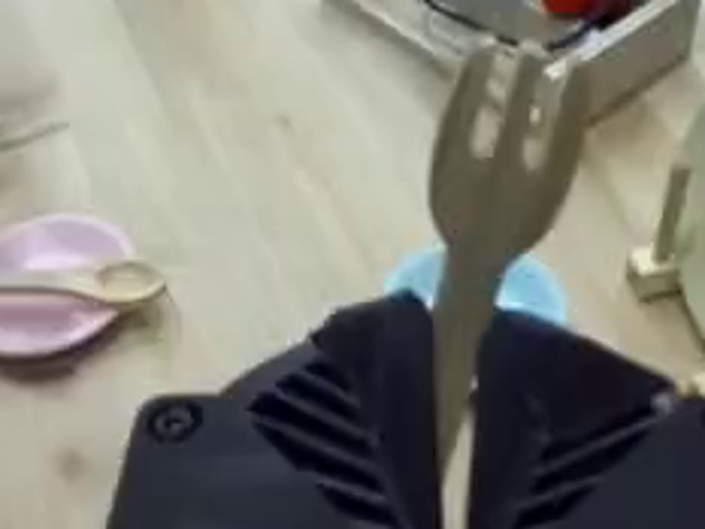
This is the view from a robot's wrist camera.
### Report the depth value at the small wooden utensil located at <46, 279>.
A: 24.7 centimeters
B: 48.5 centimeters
B

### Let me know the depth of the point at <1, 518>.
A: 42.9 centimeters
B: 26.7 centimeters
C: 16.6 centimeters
A

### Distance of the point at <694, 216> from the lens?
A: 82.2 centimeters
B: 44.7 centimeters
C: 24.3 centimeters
B

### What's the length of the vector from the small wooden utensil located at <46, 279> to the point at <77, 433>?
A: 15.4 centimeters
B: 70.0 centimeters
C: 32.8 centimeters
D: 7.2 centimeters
D

